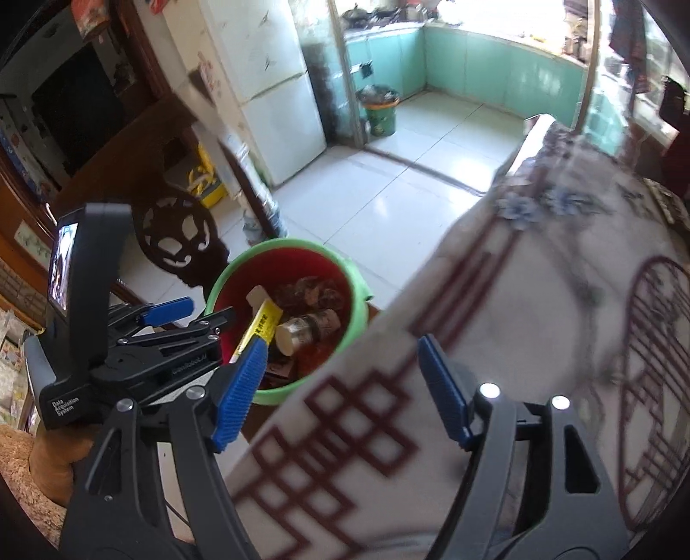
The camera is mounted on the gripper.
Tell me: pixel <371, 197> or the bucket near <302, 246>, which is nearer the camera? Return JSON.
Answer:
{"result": "bucket near <302, 246>"}
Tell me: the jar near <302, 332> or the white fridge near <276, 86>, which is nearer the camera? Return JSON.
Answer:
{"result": "jar"}
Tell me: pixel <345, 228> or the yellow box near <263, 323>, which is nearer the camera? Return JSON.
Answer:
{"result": "yellow box near <263, 323>"}
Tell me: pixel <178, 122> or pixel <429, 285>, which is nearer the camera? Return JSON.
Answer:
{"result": "pixel <429, 285>"}
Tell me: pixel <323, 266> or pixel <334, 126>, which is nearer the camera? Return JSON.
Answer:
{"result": "pixel <323, 266>"}
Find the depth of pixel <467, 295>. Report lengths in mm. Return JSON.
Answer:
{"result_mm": 230}
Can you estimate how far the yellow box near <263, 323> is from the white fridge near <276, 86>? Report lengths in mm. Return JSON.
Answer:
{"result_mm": 1369}
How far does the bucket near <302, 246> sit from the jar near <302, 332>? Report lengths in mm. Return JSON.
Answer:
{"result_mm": 130}
